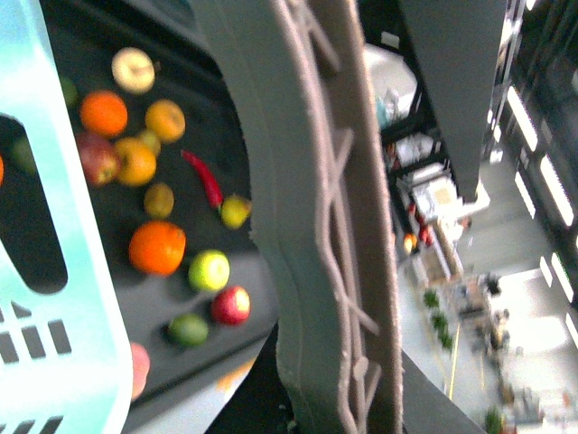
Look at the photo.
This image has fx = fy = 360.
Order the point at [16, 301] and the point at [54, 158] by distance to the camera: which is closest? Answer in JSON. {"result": "point at [54, 158]"}
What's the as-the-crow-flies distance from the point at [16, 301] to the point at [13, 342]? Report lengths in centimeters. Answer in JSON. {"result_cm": 2.6}
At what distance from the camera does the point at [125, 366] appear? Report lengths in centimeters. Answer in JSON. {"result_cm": 21.2}
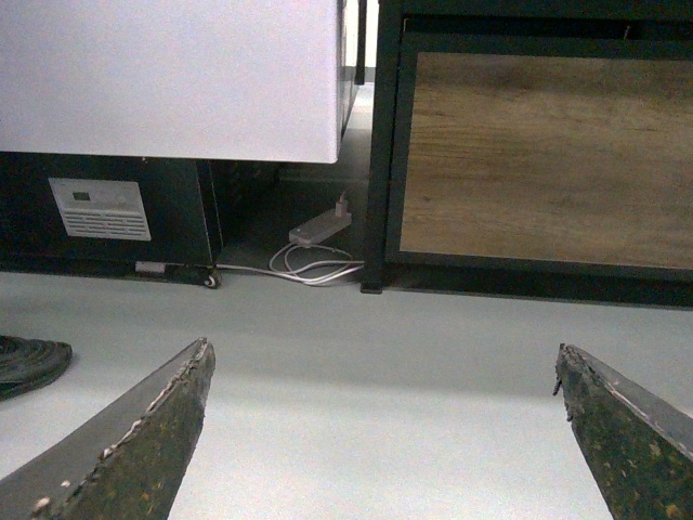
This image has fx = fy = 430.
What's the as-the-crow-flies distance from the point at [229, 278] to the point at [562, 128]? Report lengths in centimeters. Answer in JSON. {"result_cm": 79.0}
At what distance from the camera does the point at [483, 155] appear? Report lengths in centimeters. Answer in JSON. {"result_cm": 81.2}
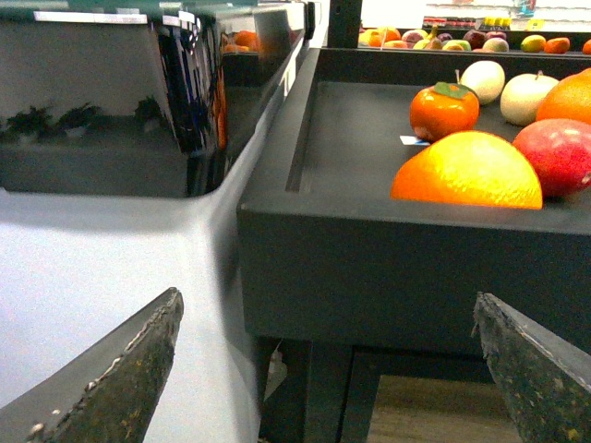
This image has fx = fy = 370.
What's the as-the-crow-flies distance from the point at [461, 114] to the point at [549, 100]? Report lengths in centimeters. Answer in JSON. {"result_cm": 9.1}
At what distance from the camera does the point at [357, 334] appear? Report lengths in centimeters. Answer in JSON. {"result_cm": 19.7}
